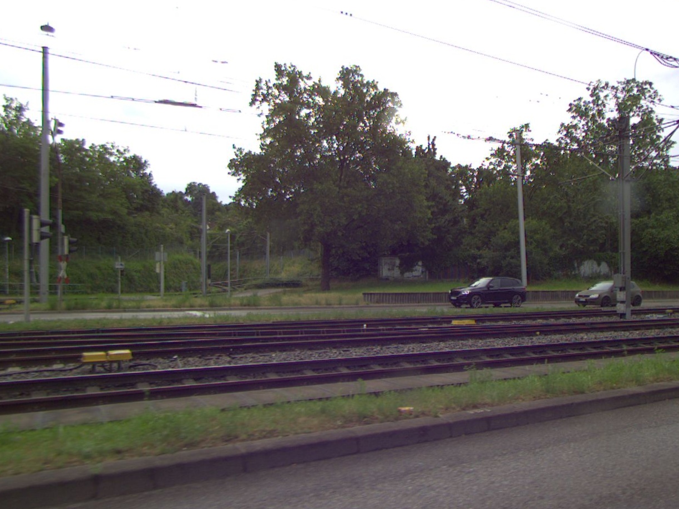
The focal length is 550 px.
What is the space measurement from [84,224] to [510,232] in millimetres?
40985

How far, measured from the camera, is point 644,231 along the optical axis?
4296 cm

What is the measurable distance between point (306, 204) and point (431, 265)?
45.2 ft

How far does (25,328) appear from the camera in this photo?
47.5 feet

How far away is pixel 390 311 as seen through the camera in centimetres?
2106

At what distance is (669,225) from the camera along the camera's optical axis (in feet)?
143

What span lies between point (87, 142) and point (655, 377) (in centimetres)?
6147

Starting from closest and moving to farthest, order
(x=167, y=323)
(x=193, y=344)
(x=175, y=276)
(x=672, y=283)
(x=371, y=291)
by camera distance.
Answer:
(x=193, y=344)
(x=167, y=323)
(x=371, y=291)
(x=672, y=283)
(x=175, y=276)

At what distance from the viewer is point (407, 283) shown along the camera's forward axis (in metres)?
35.6

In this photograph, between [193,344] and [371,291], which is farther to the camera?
[371,291]

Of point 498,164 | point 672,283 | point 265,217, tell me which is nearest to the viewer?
point 265,217

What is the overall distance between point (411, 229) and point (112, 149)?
37058 mm

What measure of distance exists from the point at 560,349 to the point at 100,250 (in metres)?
55.8

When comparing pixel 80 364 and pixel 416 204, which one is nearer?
pixel 80 364

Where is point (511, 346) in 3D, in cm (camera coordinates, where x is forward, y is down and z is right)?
(1168, 193, 374)

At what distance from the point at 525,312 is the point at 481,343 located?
368 inches

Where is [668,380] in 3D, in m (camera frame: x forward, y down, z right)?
(6.90, 1.59, 4.31)

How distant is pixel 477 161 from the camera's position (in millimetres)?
60602

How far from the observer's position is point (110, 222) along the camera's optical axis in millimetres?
58963

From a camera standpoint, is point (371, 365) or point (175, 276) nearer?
point (371, 365)

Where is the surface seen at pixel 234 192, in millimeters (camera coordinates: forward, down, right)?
(38084, -4112, -7162)

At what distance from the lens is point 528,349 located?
38.0ft

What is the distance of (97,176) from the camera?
179 feet
